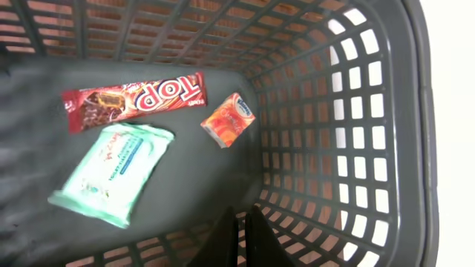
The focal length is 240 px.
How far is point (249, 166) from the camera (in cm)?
40.7
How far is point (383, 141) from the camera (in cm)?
25.9
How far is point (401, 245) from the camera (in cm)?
24.2
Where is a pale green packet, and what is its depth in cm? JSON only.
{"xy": [101, 189], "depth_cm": 29.3}
